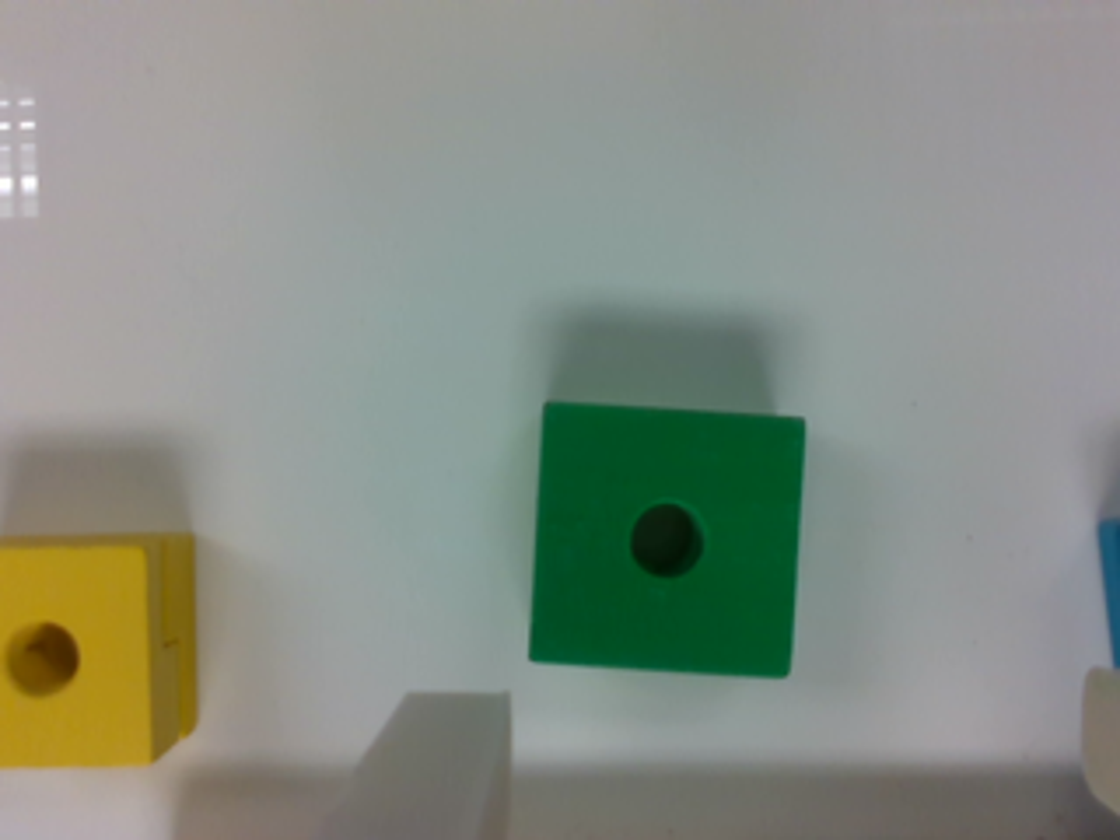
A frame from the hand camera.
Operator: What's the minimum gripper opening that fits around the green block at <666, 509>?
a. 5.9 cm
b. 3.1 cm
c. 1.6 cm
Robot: a
